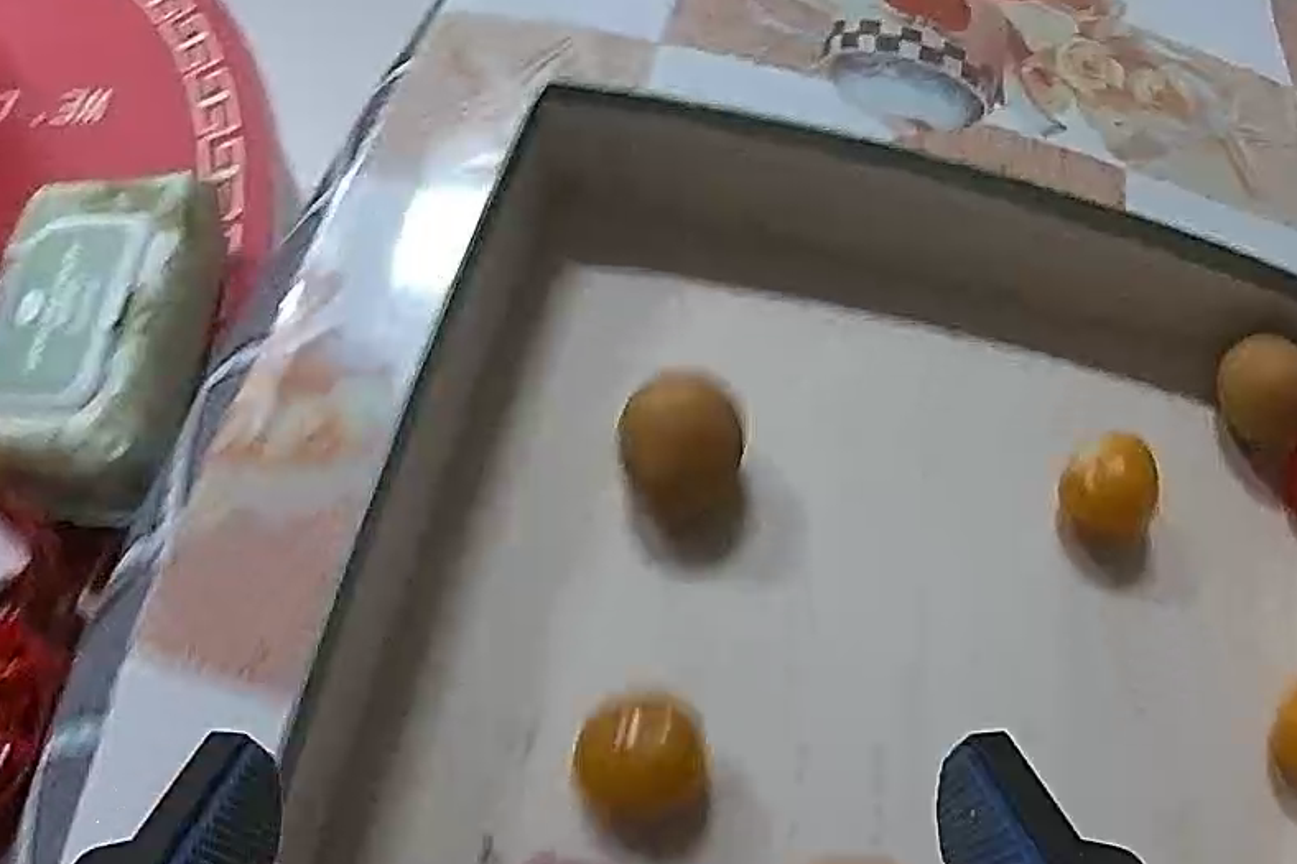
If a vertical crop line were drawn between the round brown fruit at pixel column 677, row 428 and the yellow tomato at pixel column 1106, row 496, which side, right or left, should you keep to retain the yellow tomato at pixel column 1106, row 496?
right
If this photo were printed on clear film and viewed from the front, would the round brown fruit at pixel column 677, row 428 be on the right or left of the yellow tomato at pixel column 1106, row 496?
left
